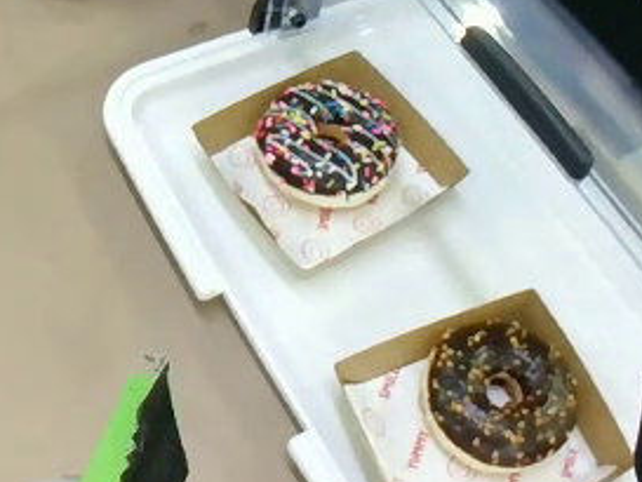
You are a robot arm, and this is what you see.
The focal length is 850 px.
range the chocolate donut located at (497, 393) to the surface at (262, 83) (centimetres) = 27.1
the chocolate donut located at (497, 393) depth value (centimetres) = 49.3
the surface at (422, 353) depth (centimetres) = 51.1
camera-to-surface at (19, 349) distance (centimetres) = 49.5
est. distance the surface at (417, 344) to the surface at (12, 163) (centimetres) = 29.5
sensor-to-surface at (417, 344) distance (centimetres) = 50.4
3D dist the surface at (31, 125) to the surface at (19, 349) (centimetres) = 16.7
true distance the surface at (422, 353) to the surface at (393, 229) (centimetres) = 9.0
